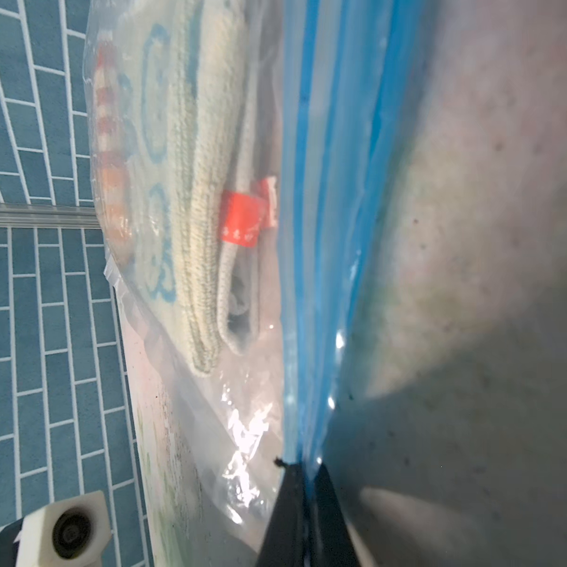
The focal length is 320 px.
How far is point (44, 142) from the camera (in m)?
0.554
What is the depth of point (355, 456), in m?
0.087
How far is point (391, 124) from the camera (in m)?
0.066
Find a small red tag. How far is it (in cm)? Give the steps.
Position in the image: (245, 207)
Endpoints: (236, 244), (247, 194)
Apparent size = sqrt((247 - 236)**2 + (244 - 194)**2) = 51 px
True size ~ 1.7 cm
Depth = focal length * true size / apparent size = 320 * 1.7 / 51 = 10.7 cm
